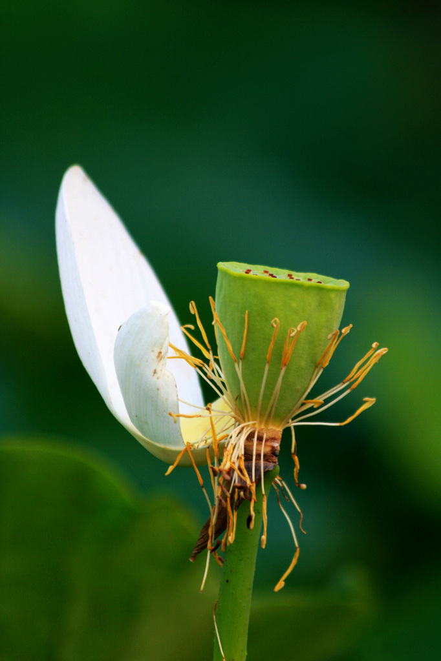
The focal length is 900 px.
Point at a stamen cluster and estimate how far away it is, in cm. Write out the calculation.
Pixel: (255, 434)
Endpoints: (202, 587), (303, 321)
Size in the image = sqrt((303 - 202)^2 + (587 - 321)^2) = 285 px
Real size ≈ 8.3 cm
Depth = focal length * real size / size in the image = 900 * 8.3 / 285 = 26.2 cm
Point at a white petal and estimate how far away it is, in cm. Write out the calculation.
Pixel: (106, 286)
Endpoints: (68, 171), (130, 427)
Size in the image = sqrt((130 - 68)^2 + (427 - 171)^2) = 263 px
Real size ≈ 9.0 cm
Depth = focal length * real size / size in the image = 900 * 9.0 / 263 = 30.8 cm
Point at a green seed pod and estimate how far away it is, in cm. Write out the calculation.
Pixel: (273, 335)
Endpoints: (260, 424), (282, 270)
Size in the image = sqrt((282 - 260)^2 + (424 - 270)^2) = 156 px
Real size ≈ 4.5 cm
Depth = focal length * real size / size in the image = 900 * 4.5 / 156 = 26.0 cm
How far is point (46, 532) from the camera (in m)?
0.33
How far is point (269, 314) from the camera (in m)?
0.25
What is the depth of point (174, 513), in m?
0.33
